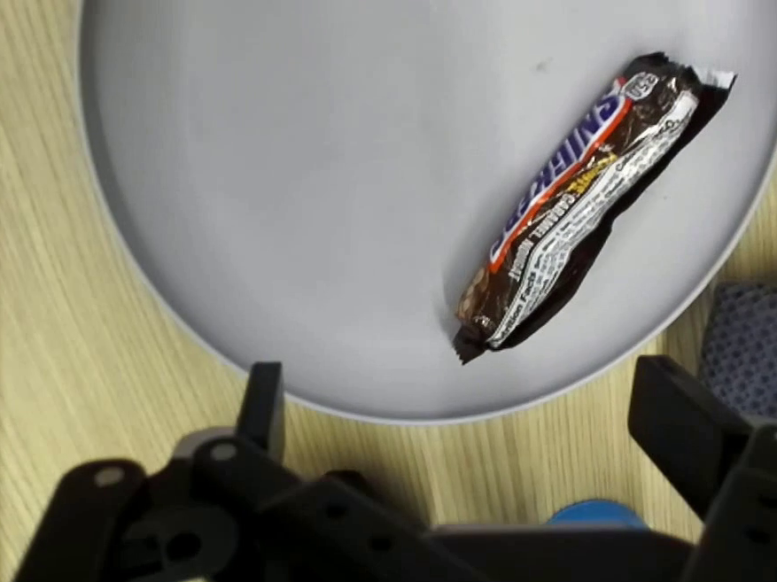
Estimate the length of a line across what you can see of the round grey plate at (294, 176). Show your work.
Physical size: about 25.3 cm
Edges: (110, 211), (753, 211)
Size in pixels = 753 - 110 = 643 px
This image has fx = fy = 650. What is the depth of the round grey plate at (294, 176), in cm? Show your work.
Depth = focal length * physical size / size in pixels = 650 * 25.3 / 643 = 25.6 cm
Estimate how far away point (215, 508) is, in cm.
10.2
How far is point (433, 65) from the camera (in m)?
0.248
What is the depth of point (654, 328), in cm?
27.2
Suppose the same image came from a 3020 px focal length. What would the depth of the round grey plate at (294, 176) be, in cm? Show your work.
Depth = focal length * physical size / size in pixels = 3020 * 25.3 / 643 = 118.8 cm
